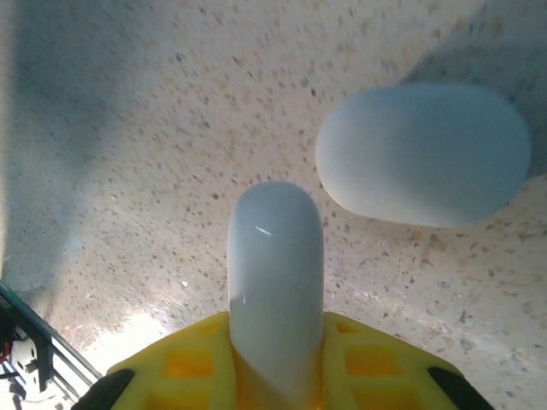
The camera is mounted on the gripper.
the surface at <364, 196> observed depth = 104 mm.
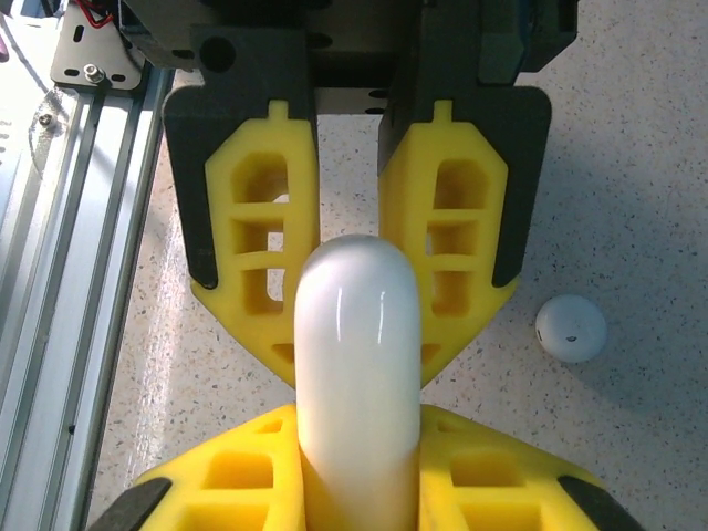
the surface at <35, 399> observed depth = 286 mm.
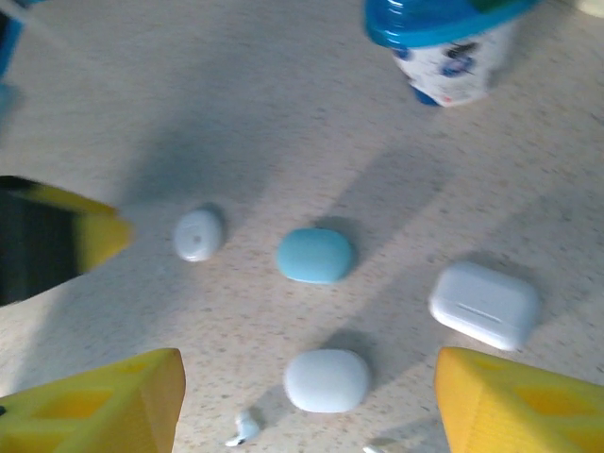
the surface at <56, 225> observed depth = 223 mm.
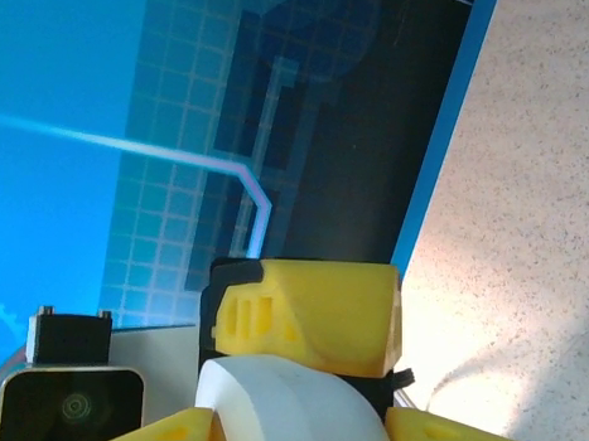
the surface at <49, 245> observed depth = 642 mm.
